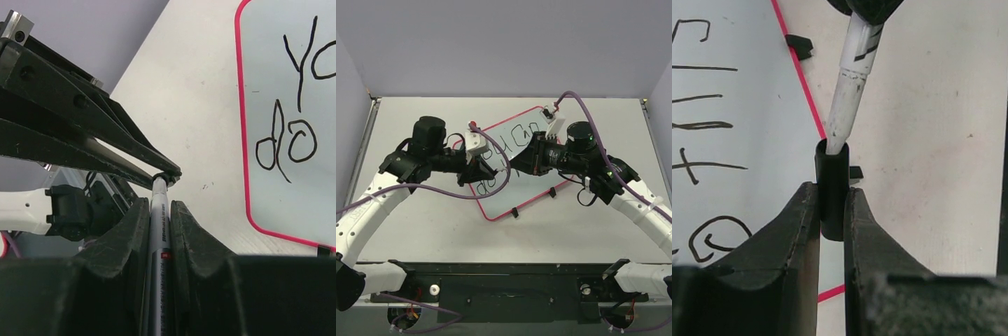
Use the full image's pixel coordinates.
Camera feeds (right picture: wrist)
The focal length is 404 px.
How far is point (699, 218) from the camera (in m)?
0.297
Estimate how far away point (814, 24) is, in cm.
46.3
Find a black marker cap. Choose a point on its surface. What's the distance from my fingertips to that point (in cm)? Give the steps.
Where the fingertips would meet: pixel (833, 195), depth ~ 14.9 cm
Black marker cap: pixel (832, 177), depth ~ 13.4 cm
Forward = object depth - fingertip depth = 13.4 - 14.9 = -1.5 cm
Right of the fingertips ~ 0.0 cm
Down from the fingertips ~ -0.8 cm
Distance = sqrt(forward**2 + right**2 + down**2) = sqrt((-1.5)**2 + 0.0**2 + (-0.8)**2) = 1.7 cm
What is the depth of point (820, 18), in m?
0.466
